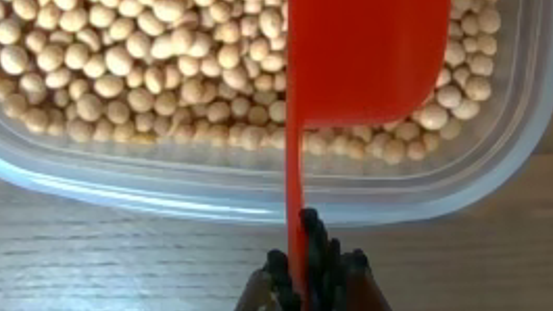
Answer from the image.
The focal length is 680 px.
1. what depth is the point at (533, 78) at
approximately 16.7 cm
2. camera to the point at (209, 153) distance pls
approximately 18.7 cm
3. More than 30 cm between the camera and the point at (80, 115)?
no
